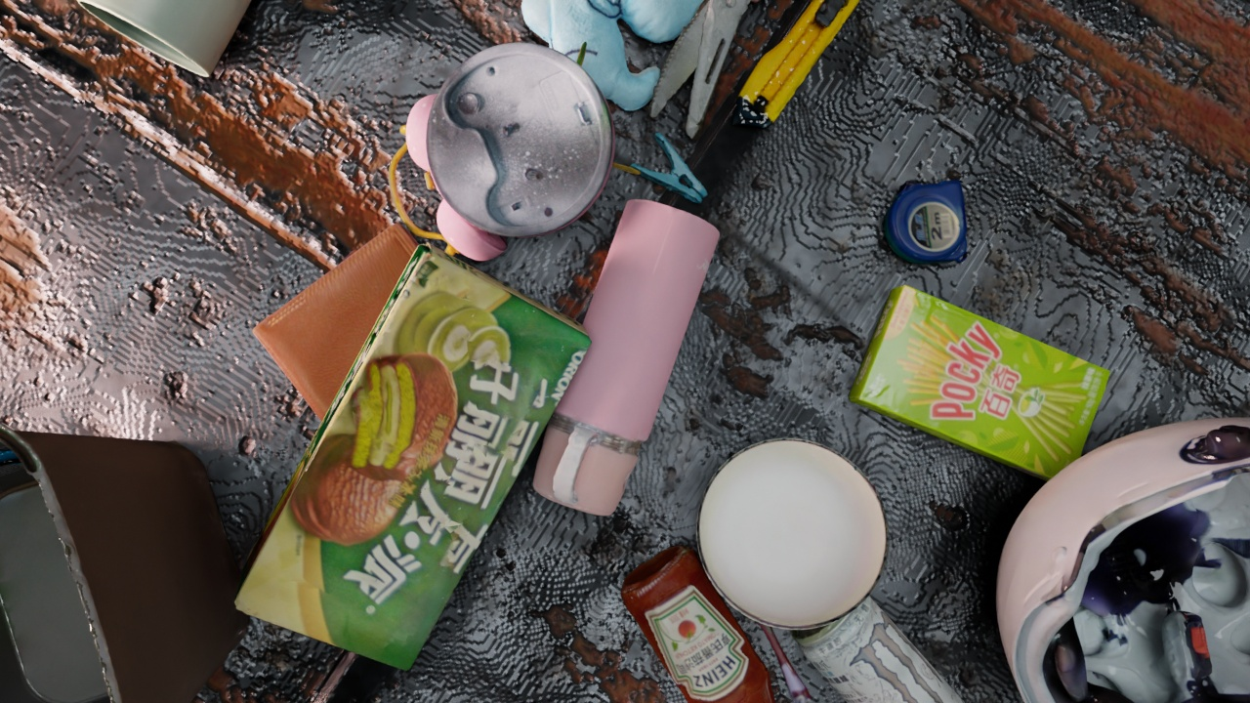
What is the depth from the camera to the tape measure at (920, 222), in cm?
61.4
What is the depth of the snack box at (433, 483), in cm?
54.9
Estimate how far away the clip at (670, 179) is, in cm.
61.2
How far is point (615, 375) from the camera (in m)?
0.536
